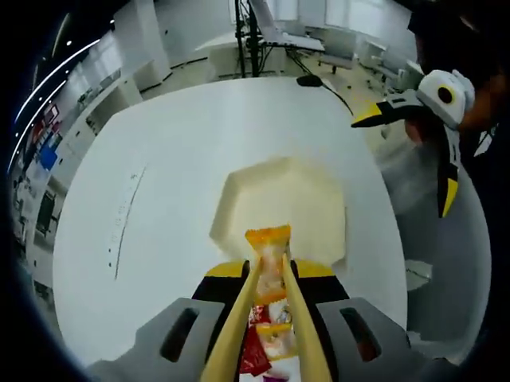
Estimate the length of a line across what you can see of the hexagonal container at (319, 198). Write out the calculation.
True span ≈ 20.1 cm
Edges: (218, 203), (345, 215)
Apparent span = √((345 − 218)² + (215 − 203)²) = 128 px
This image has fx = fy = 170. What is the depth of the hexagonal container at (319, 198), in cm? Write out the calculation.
Distance from the camera = focal length × true span ÷ apparent span = 170 × 20.1 ÷ 128 = 26.7 cm
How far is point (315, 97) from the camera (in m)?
0.473
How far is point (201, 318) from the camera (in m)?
0.048
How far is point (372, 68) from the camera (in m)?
2.567
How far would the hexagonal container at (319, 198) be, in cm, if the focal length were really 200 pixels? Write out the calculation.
Distance from the camera = focal length × true span ÷ apparent span = 200 × 20.1 ÷ 128 = 31.4 cm
